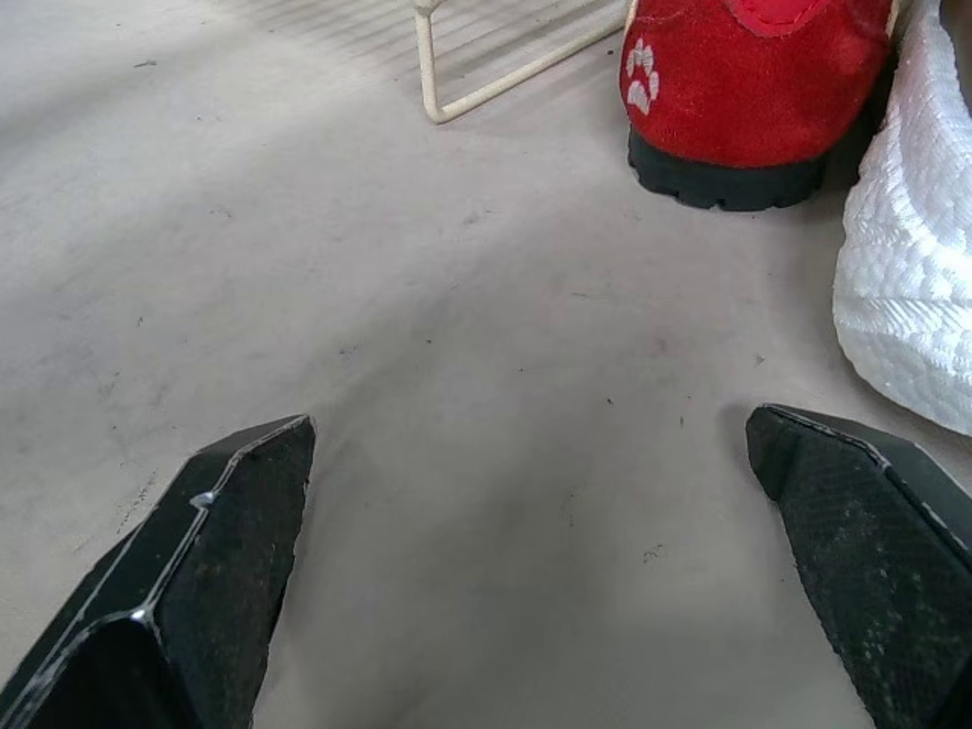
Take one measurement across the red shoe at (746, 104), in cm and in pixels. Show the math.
Actual span ≈ 5.4 cm
Edge pixels: (626, 104), (863, 104)
Span in pixels = 863 − 626 = 237 px
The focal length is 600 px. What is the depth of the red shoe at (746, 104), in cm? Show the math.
Distance = focal length × actual span / span in pixels = 600 × 5.4 / 237 = 13.7 cm
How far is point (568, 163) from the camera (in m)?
0.17
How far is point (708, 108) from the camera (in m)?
0.13
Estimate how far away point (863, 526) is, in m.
0.07
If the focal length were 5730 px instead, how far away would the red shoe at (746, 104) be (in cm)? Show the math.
Distance = focal length × actual span / span in pixels = 5730 × 5.4 / 237 = 130.6 cm
